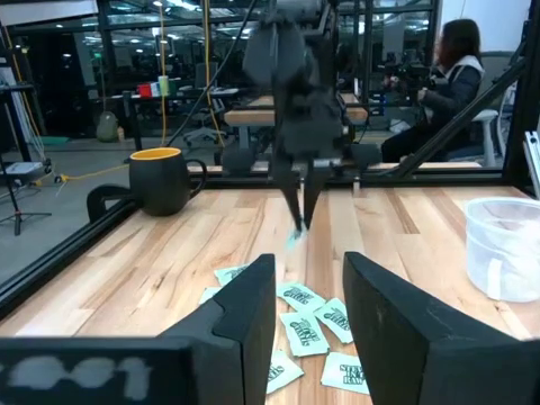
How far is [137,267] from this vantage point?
487mm

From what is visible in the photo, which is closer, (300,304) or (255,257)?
(300,304)

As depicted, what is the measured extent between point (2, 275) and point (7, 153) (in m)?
2.100

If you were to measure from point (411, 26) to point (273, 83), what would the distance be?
10.389ft

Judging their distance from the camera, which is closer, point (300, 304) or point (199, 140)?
point (300, 304)

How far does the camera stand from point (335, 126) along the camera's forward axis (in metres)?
0.368

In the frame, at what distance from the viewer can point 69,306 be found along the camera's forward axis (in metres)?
0.410

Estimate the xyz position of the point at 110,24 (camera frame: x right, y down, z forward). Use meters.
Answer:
(-1.763, -1.976, 4.076)

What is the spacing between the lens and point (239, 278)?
0.086 m

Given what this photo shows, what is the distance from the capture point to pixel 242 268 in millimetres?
469

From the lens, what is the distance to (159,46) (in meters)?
4.081

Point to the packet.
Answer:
(297, 234)

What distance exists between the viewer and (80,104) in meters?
4.396

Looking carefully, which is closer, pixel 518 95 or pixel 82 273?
pixel 82 273

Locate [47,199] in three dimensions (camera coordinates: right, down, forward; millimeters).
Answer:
(-2009, -24, 3329)

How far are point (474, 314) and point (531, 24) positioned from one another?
1.808 ft

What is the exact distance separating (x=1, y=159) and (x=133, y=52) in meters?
1.754

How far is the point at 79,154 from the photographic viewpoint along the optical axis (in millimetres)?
4460
